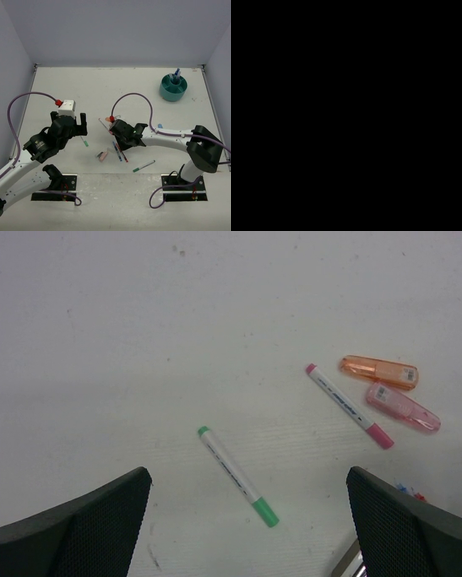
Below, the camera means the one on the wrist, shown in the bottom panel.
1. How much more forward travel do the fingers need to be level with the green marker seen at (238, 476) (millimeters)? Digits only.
109
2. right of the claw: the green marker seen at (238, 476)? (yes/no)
No.
